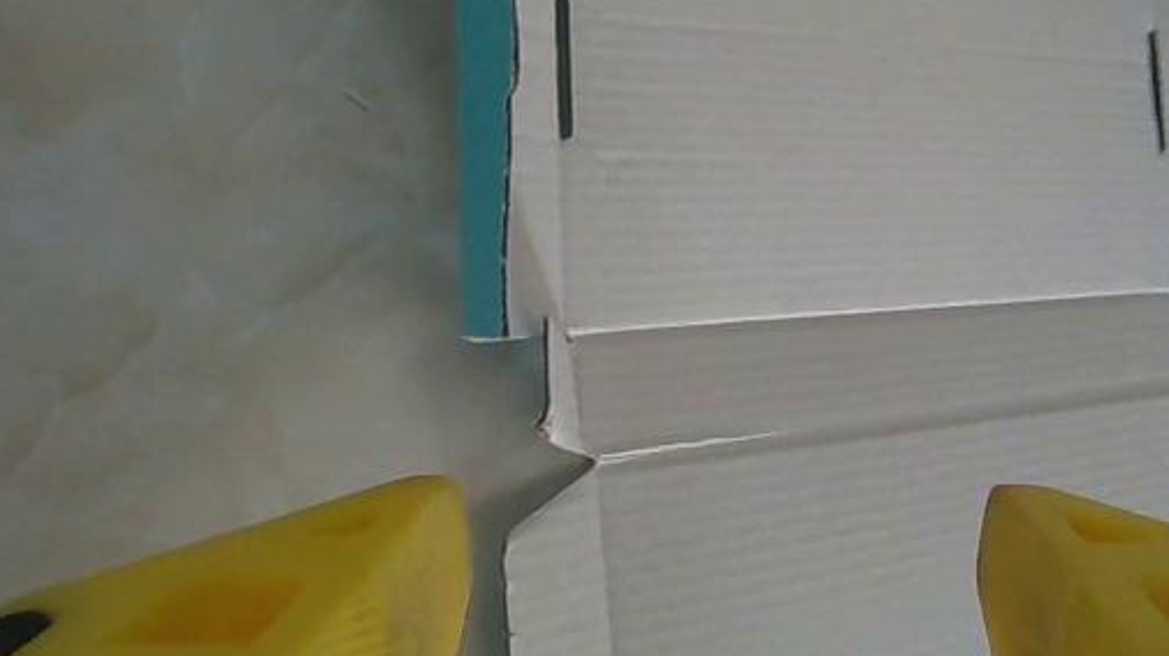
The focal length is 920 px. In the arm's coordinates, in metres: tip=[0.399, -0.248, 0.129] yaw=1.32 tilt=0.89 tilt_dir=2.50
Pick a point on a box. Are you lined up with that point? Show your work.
Box: pixel (873, 188)
Going straight down, the gripper lands at: (500, 524)
Gap right in the picture: about 0.093 m
Gap up in the picture: about 0.087 m
Picture right, in the arm's axes = (cos(yaw), sin(yaw)) = (cos(1.32), sin(1.32)) = (0.248, 0.969)
Picture up, in the arm's axes = (-sin(yaw), cos(yaw)) = (-0.969, 0.248)
Move = gap right * picture right + gap up * picture up = 0.093 * (0.248, 0.969) + 0.087 * (-0.969, 0.248) = (-0.061, 0.112) m
Target = tip + move = (0.399, -0.248) + (-0.061, 0.112) = (0.338, -0.136) m
Length of the move = sqrt((-0.061)^2 + 0.112^2) = 0.128 m
Lined up (within 0.02 m)? 0.128 >= 0.02, so no
